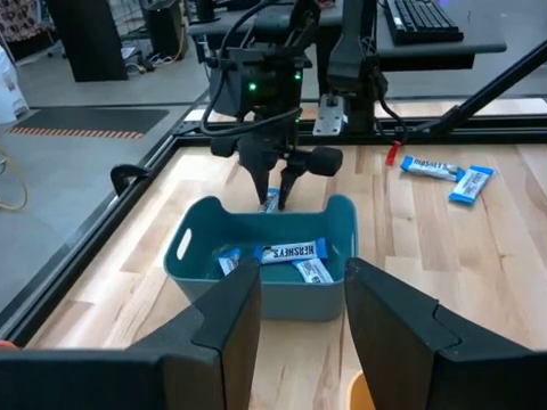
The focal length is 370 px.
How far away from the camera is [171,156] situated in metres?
0.732

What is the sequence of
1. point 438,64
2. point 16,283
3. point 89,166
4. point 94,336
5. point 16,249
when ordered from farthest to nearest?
point 89,166 > point 16,249 > point 16,283 > point 438,64 > point 94,336

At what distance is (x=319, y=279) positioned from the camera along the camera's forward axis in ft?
1.380

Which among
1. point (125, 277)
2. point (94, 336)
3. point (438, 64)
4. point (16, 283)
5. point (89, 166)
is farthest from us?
point (89, 166)

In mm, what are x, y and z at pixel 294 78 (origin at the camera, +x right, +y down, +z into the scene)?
(27, -162, 473)

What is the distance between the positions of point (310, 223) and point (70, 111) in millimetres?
3648

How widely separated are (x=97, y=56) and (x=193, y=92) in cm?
123.1

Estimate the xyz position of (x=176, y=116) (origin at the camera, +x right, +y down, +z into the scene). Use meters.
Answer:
(-0.801, -0.725, 3.027)

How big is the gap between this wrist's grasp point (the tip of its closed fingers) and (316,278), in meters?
0.325

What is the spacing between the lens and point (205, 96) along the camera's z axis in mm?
3291

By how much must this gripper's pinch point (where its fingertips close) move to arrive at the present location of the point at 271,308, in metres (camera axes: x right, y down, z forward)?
(-0.011, 0.087, 0.274)

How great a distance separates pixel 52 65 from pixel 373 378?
5.767 meters

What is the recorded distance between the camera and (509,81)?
567mm

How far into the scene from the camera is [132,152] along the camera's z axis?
263.1 centimetres

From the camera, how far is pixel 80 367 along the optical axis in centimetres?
3.5

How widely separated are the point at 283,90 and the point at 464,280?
314mm

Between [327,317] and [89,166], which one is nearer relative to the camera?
[327,317]

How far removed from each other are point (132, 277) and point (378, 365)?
1.512ft

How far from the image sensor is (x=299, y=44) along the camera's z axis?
0.441 meters

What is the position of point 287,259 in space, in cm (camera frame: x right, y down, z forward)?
(1.8, 6.8, 46.2)

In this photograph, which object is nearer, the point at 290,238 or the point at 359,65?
the point at 290,238

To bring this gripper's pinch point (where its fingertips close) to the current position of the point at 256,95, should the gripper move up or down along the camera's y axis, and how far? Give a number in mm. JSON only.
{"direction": "up", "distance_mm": 151}

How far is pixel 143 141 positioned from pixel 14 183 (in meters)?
0.904

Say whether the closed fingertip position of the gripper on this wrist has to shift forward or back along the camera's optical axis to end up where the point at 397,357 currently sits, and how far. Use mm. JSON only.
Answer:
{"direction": "back", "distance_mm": 37}

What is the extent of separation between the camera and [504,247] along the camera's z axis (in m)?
0.449

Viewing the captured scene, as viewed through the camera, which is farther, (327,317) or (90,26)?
(90,26)

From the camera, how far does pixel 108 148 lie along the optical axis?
272.7cm
